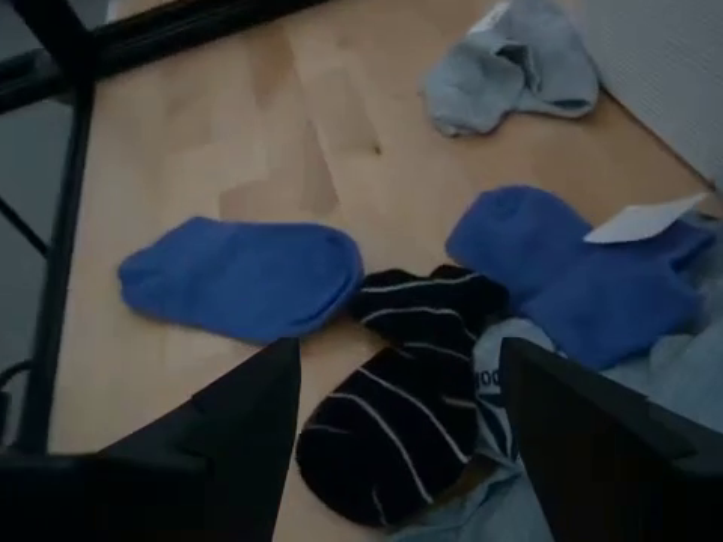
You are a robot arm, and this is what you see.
Does the grey sock @ (518,68) fall short of being as far from the camera as the white card tag @ (642,220)?
no
Looking from the camera, where would a wedge on the white card tag @ (642,220) stop it from drifting sideways into the grey sock @ (518,68), right or left?
left
In a sideways sweep starting at the far left edge of the camera view, does the gripper line up with the grey sock @ (518,68) before or after its current spot?
after
Raising the minimum range of a depth filter until one of the grey sock @ (518,68) or the white card tag @ (642,220) is dropped, which goes first?
the white card tag
Which half of the frame is the worse place to drop a tool that must not touch the white card tag @ (642,220), right or left?
right
